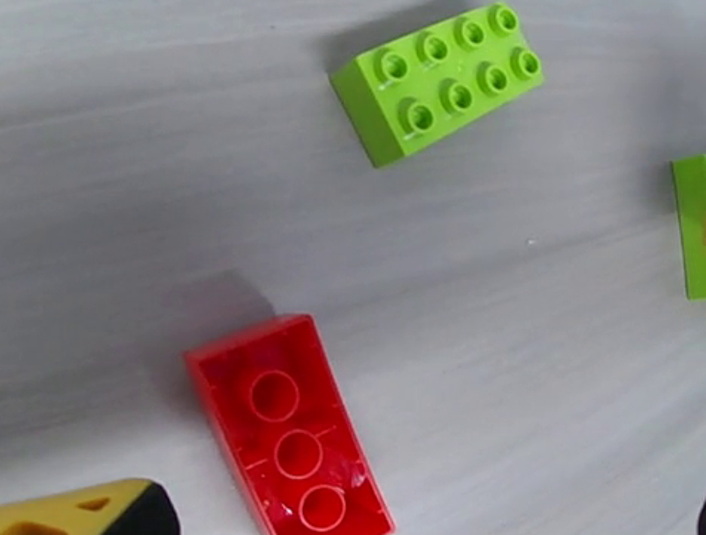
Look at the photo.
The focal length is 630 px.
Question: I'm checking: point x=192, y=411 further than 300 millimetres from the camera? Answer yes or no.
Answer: no

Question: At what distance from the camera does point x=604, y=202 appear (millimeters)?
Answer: 233 millimetres

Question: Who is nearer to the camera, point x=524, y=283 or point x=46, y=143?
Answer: point x=46, y=143

